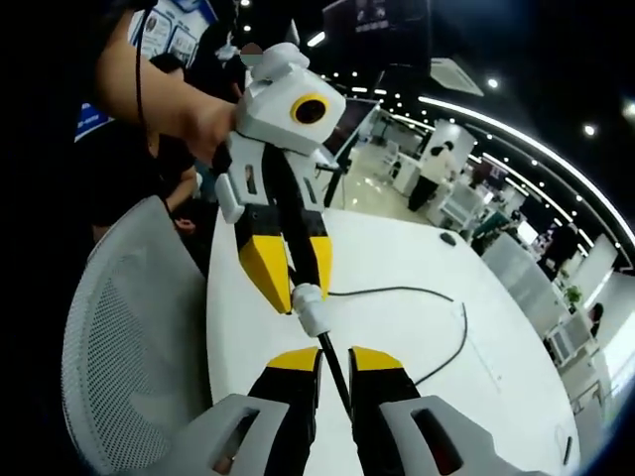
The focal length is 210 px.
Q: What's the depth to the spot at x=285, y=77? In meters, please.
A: 0.103 meters
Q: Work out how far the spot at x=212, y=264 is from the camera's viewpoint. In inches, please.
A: 14.3 inches
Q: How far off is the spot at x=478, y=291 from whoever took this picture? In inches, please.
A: 25.4 inches
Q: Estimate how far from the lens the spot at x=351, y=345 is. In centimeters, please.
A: 33.3 centimeters
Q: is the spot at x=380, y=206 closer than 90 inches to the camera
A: no
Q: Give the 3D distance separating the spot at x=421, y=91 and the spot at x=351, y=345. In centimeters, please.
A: 569.8 centimeters
